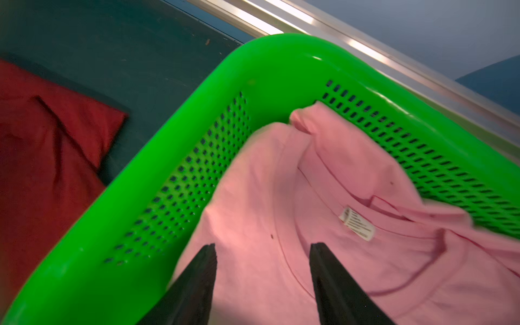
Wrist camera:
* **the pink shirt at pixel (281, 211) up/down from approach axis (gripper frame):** Down by 1.3 inches.
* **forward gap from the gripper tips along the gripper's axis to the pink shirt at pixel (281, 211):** 2.9 inches.
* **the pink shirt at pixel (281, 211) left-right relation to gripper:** Right.
